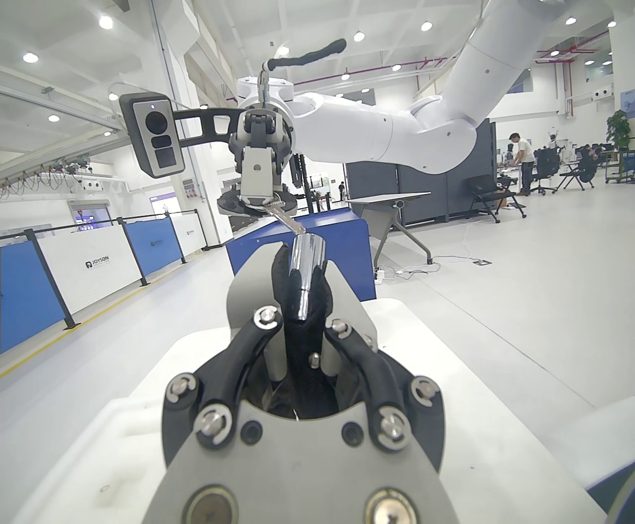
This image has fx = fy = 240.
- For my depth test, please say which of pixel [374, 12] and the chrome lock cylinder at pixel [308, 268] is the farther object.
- It would be pixel [374, 12].
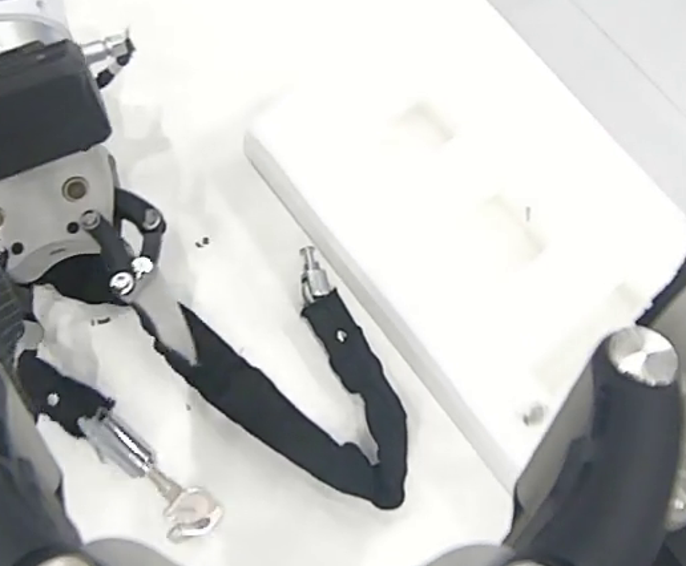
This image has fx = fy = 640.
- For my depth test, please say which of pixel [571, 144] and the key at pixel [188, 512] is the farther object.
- It would be pixel [571, 144].
